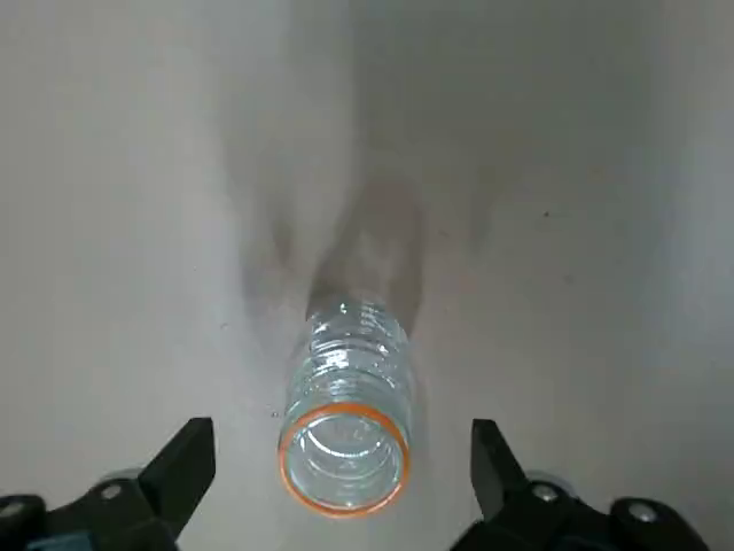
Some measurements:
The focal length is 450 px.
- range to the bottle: 15 cm
